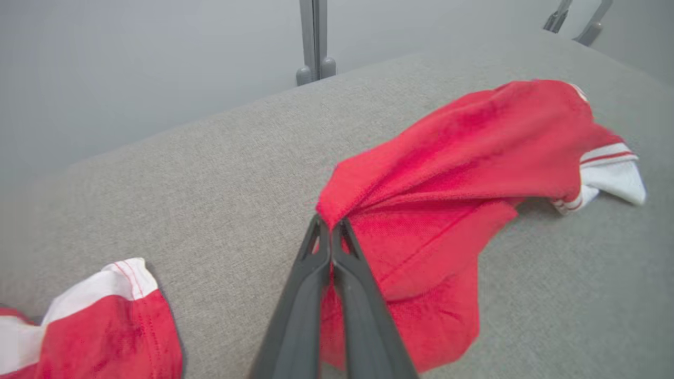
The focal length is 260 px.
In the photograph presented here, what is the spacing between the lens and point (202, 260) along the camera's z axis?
19.9 cm

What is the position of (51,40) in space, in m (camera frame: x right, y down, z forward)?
(-0.422, -0.210, 0.359)

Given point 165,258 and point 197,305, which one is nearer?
point 197,305

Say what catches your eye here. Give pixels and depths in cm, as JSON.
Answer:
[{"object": "cloth", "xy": [106, 327], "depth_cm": 14.5}, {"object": "garment", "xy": [463, 168], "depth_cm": 17.4}]

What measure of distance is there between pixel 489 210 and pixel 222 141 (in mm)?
265

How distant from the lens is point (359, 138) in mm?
280

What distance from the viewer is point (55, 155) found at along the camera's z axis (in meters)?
0.47

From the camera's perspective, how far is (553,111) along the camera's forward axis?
0.743 feet

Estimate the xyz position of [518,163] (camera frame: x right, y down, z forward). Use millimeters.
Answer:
(133, -13, 187)

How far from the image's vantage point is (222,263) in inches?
7.74

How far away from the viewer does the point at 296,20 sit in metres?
0.54

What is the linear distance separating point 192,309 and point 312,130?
0.20 metres

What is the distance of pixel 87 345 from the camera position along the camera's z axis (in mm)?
138

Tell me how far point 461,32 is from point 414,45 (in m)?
0.19

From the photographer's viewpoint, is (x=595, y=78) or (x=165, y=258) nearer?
(x=165, y=258)

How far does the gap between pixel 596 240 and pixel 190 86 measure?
0.64m

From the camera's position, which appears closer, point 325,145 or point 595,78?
point 325,145

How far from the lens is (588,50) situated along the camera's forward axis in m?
0.48
